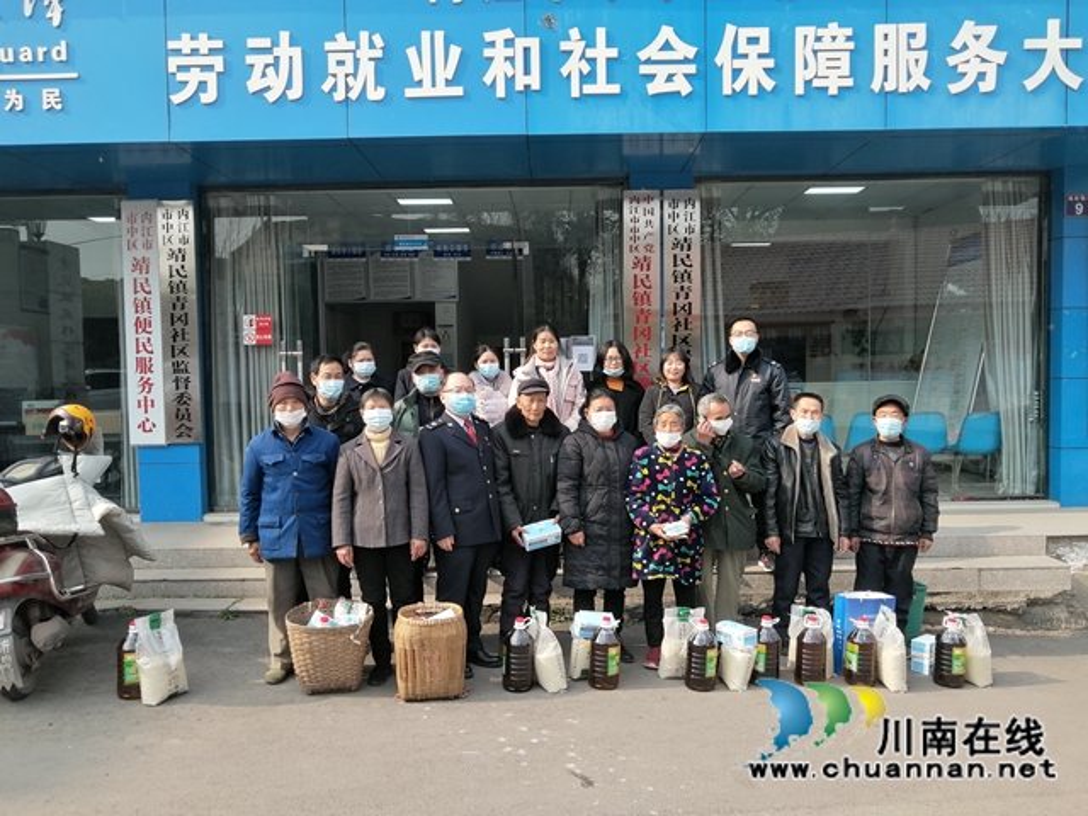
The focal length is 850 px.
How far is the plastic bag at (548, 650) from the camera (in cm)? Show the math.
Edges: (540, 610), (554, 693)
Real span ≈ 44.1 cm
Span in pixels = √((554 - 540)² + (693 - 610)²) = 84 px
Distance = focal length × real span / span in pixels = 850 × 44.1 / 84 = 446.2 cm
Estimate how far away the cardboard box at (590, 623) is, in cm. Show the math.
Edges: (572, 619), (615, 624)
Real span ≈ 23.0 cm
Span in pixels = √((615 - 572)² + (624 - 619)²) = 43 px
Distance = focal length × real span / span in pixels = 850 × 23.0 / 43 = 454.7 cm
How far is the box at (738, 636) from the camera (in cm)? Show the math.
Edges: (715, 630), (757, 638)
Real span ≈ 22.0 cm
Span in pixels = √((757 - 715)² + (638 - 630)²) = 43 px
Distance = focal length × real span / span in pixels = 850 × 22.0 / 43 = 434.9 cm
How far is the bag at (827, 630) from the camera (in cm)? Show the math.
Edges: (826, 610), (826, 678)
Real span ≈ 36.9 cm
Span in pixels = 678 - 610 = 68 px
Distance = focal length × real span / span in pixels = 850 × 36.9 / 68 = 461.2 cm
